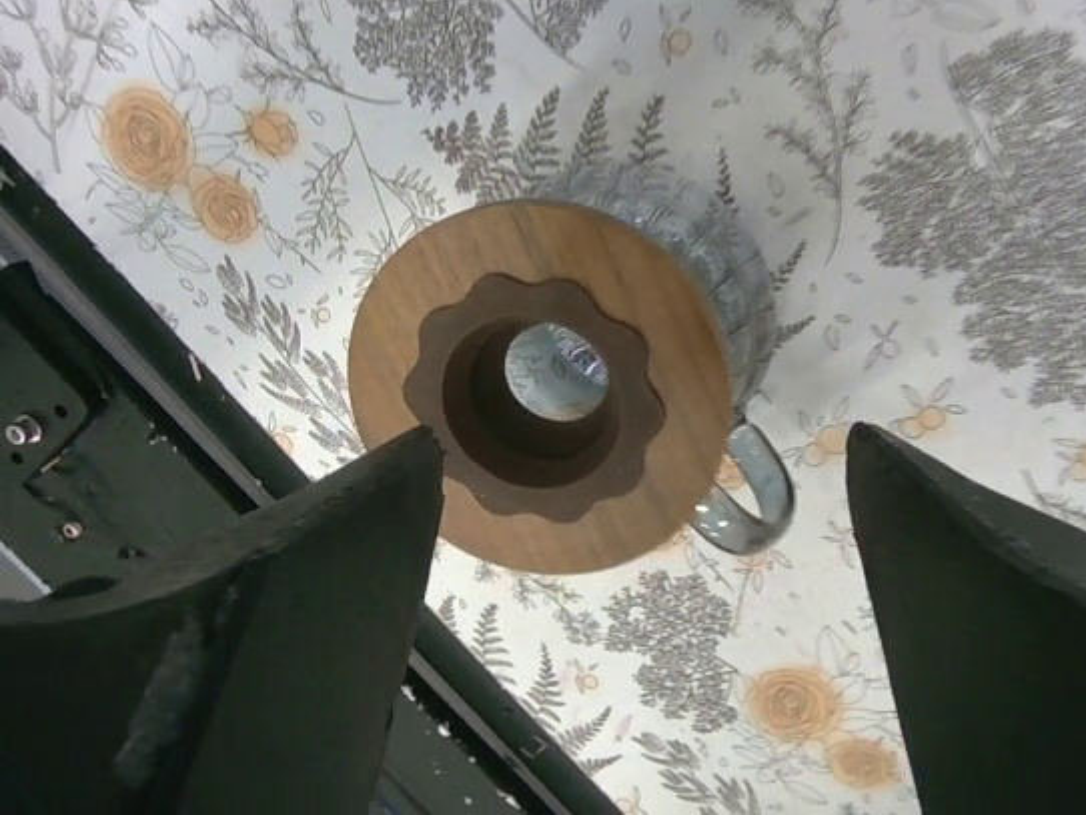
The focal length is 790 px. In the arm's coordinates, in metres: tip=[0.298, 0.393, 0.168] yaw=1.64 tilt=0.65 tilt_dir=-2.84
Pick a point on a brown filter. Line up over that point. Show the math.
Brown filter: pixel (546, 495)
Going straight down, the gripper lands at: (671, 381)
Gap right in the picture ≈ -0.033 m
Gap up in the picture ≈ -0.033 m
Picture right, in the arm's axes = (cos(yaw), sin(yaw)) = (cos(1.64), sin(1.64)) = (-0.069, 0.998)
Picture up, in the arm's axes = (-sin(yaw), cos(yaw)) = (-0.998, -0.069)
Move = gap right × picture right + gap up × picture up = -0.033 × (-0.069, 0.998) + (-0.033) × (-0.998, -0.069) = (0.035, -0.031) m
New position = tip + move = (0.298, 0.393) + (0.035, -0.031) = (0.333, 0.362) m
Distance to move = √(0.035² + (-0.031)²) = 0.047 m
Lined up before the move (within 0.02 m)? 0.047 ≥ 0.02, so no
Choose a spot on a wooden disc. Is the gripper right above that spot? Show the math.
Wooden disc: pixel (531, 243)
Going straight down, the gripper lands at: (671, 381)
Gap right in the picture ≈ -0.033 m
Gap up in the picture ≈ 0.033 m
Picture right, in the arm's axes = (cos(yaw), sin(yaw)) = (cos(1.64), sin(1.64)) = (-0.069, 0.998)
Picture up, in the arm's axes = (-sin(yaw), cos(yaw)) = (-0.998, -0.069)
Move = gap right × picture right + gap up × picture up = -0.033 × (-0.069, 0.998) + 0.033 × (-0.998, -0.069) = (-0.031, -0.035) m
New position = tip + move = (0.298, 0.393) + (-0.031, -0.035) = (0.267, 0.358) m
Distance to move = √((-0.031)² + (-0.035)²) = 0.047 m
Lined up (within 0.02 m)? 0.047 ≥ 0.02, so no
